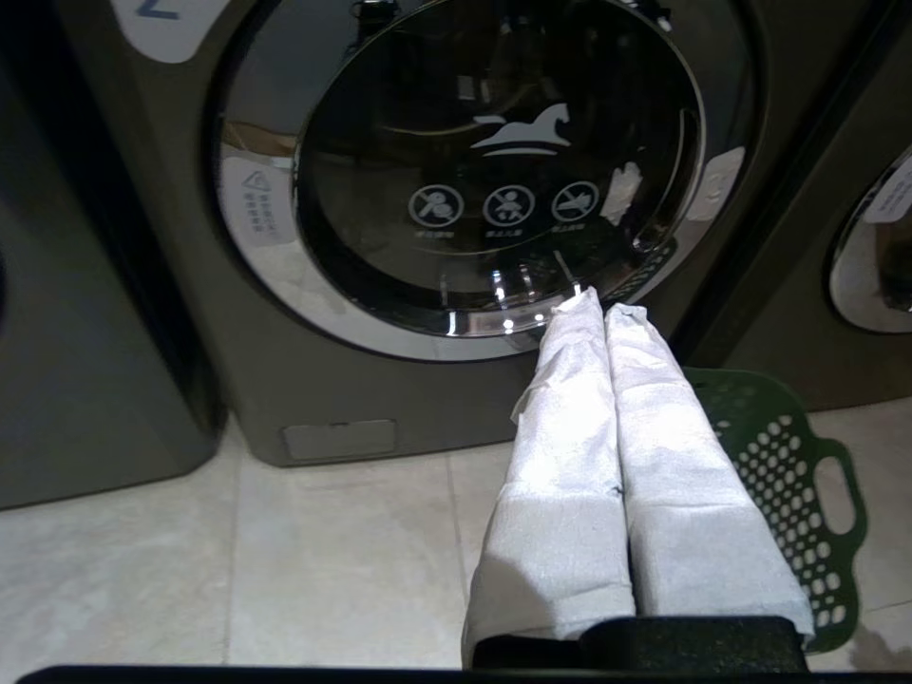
Teleop here, how wide is the white taped plate at x=256, y=186 so I can set the jaws? I need it in centimetres. Roughly is fine.

6cm

